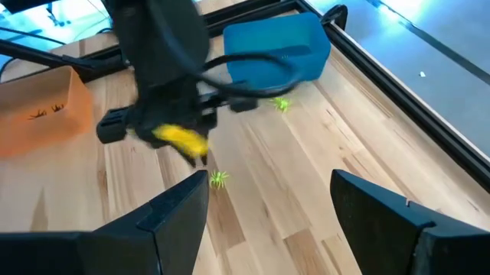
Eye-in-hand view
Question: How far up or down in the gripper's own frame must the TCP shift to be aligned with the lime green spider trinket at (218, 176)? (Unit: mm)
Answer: 136 mm down

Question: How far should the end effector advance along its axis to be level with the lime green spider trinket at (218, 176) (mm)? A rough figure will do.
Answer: 244 mm

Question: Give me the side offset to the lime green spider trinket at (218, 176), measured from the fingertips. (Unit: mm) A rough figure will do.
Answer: 60 mm left

